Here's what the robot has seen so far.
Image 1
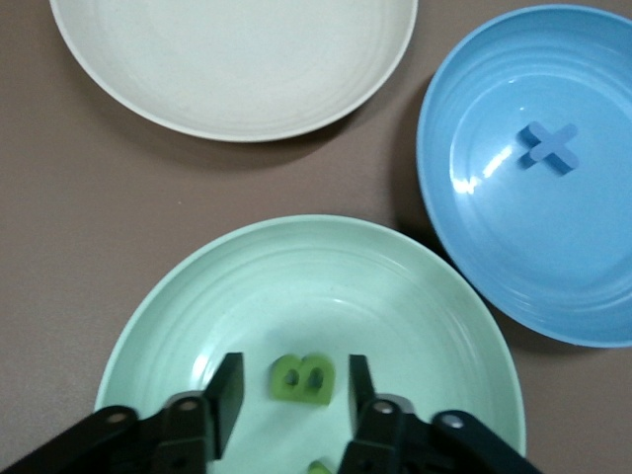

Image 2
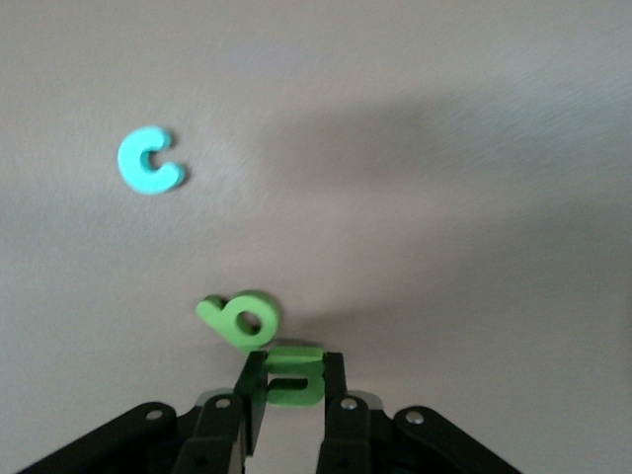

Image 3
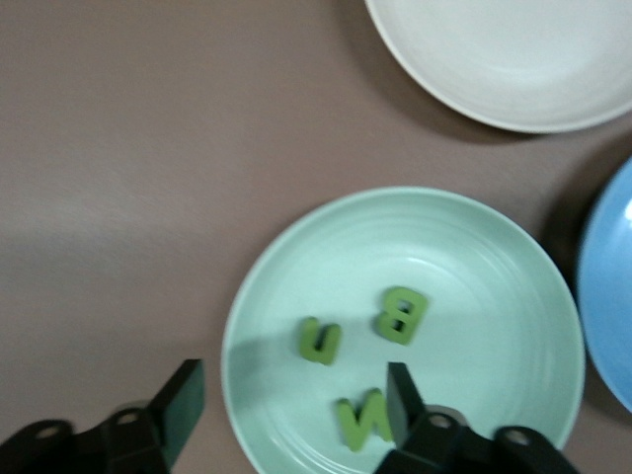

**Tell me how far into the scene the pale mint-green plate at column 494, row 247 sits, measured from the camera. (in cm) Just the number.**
21.6

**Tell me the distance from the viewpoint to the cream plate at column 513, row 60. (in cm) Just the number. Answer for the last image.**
22.3

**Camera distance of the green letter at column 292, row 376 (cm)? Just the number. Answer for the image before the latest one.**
16.7

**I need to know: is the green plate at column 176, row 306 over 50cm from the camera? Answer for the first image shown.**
no

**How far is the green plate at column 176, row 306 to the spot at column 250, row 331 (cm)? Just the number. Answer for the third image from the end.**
3.9

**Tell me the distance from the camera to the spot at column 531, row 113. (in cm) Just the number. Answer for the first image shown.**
23.6

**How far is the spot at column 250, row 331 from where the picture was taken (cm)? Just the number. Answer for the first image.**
19.9

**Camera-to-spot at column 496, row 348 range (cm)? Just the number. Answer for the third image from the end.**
19.0

